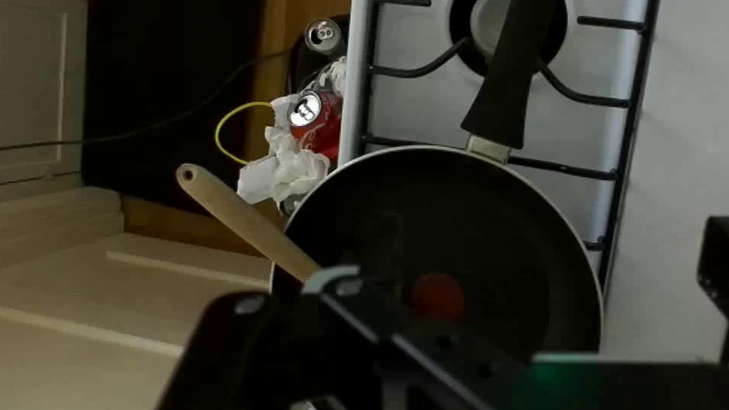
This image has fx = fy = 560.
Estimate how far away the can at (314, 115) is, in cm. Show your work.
True span ≈ 8.0 cm
Edges: (310, 150), (318, 90)
Span in pixels = √((318 - 310)² + (150 - 90)²) = 61 px
Depth = focal length × true span / span in pixels = 560 × 8.0 / 61 = 73.4 cm
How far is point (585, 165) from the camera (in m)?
0.477
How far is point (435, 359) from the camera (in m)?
0.086
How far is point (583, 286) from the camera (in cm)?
41.5
